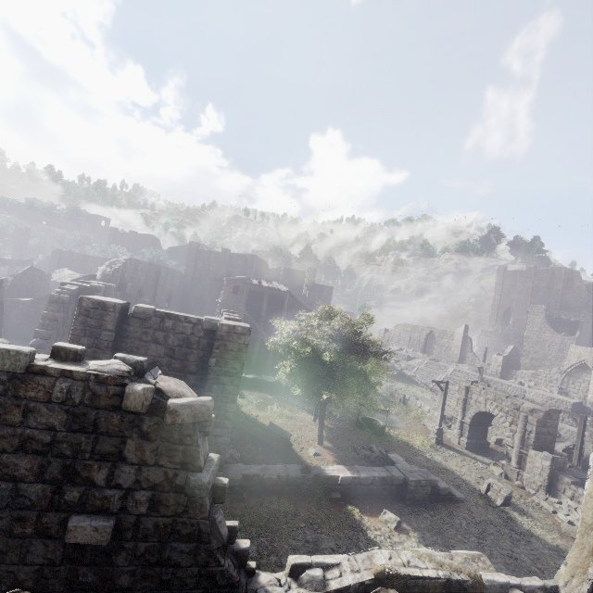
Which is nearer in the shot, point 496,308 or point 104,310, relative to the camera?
point 104,310

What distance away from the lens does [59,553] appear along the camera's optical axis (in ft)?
15.4

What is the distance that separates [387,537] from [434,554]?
18.7 ft

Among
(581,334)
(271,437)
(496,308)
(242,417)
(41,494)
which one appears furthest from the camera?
(496,308)

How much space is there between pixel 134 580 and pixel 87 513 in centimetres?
141

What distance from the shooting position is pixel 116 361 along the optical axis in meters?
5.03

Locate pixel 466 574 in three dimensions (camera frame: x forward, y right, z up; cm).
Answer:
(644, 369, -603)

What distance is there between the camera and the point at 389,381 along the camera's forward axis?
37.9m

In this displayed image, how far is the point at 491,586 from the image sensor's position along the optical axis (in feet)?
21.1

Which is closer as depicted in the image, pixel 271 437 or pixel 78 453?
pixel 78 453

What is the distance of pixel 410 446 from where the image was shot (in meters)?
21.3

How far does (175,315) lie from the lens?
11203 mm

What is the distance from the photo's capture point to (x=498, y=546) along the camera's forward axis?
12219 mm

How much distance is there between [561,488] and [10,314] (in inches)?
1649

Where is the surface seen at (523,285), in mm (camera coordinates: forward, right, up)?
(55594, 42651, 1998)

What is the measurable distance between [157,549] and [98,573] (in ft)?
3.01

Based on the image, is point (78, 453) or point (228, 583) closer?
point (78, 453)

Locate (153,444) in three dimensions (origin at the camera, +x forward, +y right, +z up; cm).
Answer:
(494, -239, -246)

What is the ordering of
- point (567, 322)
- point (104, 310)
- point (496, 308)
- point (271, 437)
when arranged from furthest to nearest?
1. point (496, 308)
2. point (567, 322)
3. point (271, 437)
4. point (104, 310)

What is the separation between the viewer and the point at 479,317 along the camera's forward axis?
256 ft

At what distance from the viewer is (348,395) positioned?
1481 cm

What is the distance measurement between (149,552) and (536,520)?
18985mm

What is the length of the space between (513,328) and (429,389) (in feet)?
100
